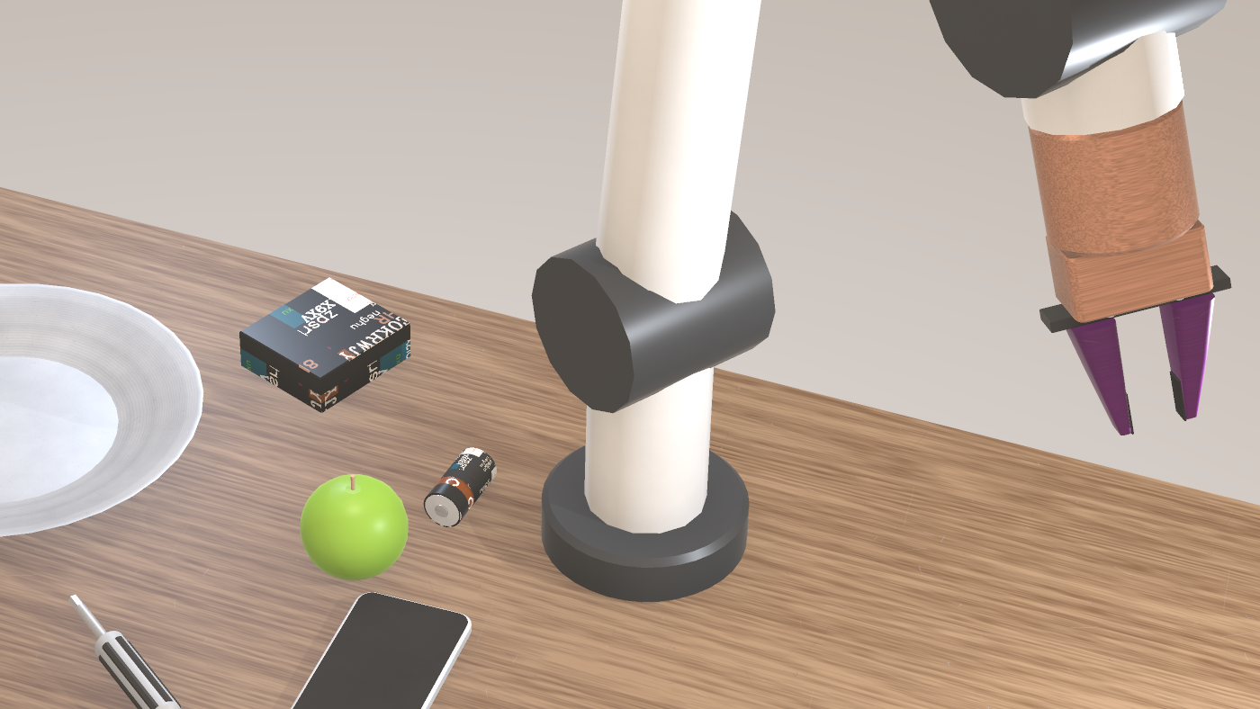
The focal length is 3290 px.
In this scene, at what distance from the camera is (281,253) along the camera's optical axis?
12.165ft

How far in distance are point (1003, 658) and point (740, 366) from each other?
63.91 inches

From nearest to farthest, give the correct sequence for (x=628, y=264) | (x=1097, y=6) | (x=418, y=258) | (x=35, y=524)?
(x=1097, y=6)
(x=628, y=264)
(x=35, y=524)
(x=418, y=258)

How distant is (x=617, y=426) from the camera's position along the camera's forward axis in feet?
6.358

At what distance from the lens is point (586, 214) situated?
3785 mm

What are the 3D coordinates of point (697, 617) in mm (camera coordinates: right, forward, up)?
(40, 1974, -158)

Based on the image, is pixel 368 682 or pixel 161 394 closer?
pixel 368 682

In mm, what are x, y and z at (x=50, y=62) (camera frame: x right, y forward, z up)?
(-705, 4010, 355)

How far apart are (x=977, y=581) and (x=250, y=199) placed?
75.73 inches

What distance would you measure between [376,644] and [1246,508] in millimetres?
558

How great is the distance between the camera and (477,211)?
12.412 feet

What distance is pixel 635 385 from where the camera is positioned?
1874 mm

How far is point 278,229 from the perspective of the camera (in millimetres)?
3744

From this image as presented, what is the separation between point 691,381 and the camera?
1920 mm

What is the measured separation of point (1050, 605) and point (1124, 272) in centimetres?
49.2

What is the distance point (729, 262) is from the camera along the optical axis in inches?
74.63
